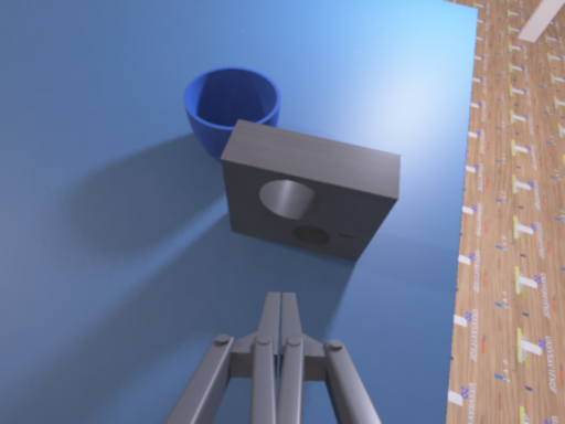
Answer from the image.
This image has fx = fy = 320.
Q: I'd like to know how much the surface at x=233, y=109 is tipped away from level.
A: approx. 71°
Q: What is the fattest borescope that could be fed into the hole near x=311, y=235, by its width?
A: approx. 36 mm
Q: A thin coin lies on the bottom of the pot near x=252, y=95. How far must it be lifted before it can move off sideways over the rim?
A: approx. 66 mm
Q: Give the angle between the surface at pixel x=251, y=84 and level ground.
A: approx. 87°
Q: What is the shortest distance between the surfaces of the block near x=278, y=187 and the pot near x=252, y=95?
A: approx. 33 mm
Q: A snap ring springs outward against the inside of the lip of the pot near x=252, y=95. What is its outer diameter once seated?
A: approx. 97 mm
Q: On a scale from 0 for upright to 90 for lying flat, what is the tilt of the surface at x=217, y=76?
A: approx. 2°
